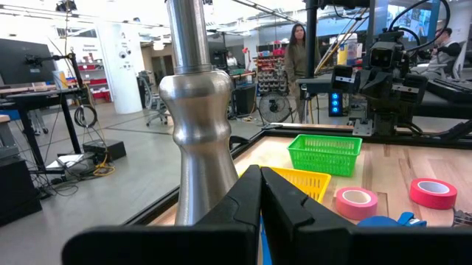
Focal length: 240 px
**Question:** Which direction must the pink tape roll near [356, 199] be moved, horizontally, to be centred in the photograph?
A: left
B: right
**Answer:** A

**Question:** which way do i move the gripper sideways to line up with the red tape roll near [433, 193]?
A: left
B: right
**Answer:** B

